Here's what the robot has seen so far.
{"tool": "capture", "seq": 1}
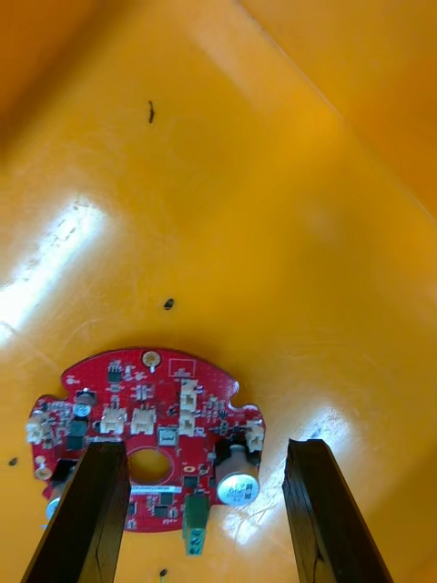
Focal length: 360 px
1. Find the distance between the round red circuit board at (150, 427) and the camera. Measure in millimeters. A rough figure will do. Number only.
135
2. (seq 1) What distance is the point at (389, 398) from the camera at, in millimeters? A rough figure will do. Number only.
154
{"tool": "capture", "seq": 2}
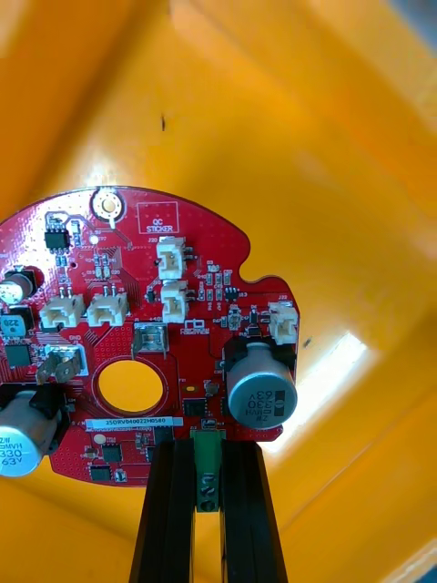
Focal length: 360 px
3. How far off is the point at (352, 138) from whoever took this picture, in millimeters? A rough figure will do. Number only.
178
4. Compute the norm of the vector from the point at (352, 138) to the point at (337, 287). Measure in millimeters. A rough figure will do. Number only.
79
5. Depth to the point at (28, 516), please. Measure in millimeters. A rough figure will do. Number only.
239
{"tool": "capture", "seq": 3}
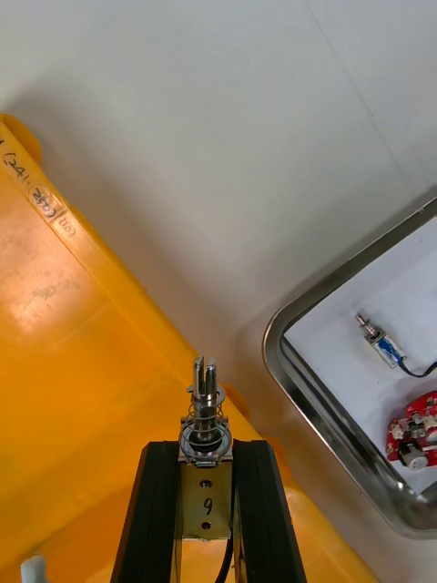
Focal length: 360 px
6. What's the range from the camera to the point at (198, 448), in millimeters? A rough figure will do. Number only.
94
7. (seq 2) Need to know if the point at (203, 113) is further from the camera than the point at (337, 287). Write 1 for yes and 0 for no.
0
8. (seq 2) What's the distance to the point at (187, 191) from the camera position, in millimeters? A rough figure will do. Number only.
186
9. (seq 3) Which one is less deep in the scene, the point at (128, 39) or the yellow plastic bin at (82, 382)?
point at (128, 39)
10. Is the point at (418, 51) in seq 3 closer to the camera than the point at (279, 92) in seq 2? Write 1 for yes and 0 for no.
0
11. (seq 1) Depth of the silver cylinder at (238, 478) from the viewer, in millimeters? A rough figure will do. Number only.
128
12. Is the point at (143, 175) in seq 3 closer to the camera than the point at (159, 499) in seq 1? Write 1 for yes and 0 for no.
0
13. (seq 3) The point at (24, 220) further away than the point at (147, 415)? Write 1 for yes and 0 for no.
0
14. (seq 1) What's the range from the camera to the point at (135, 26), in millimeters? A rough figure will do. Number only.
126
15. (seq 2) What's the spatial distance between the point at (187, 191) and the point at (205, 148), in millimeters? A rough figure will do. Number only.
23
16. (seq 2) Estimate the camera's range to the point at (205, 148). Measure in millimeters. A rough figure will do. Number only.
179
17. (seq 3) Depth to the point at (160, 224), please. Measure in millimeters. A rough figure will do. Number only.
261
